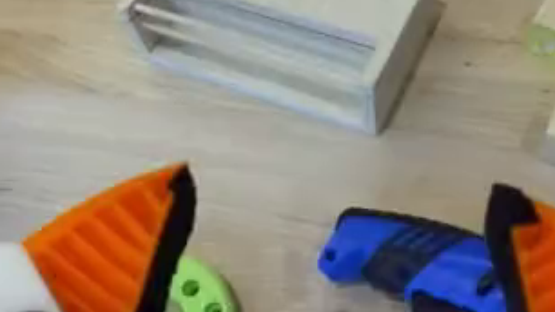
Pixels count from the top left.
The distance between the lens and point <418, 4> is 41 cm.
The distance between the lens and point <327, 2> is 41 cm.
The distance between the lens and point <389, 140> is 42 cm.
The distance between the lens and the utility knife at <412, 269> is 34 cm.
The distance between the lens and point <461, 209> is 39 cm.
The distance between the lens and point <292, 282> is 38 cm.
